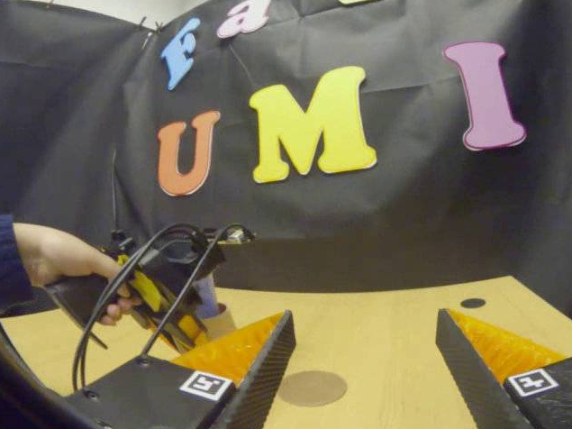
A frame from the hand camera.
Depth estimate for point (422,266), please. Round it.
around 0.65 m
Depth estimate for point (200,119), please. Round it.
around 1.00 m
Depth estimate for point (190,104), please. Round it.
around 1.03 m
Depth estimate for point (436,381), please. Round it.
around 0.30 m
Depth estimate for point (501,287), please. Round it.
around 0.52 m
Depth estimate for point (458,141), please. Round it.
around 0.55 m
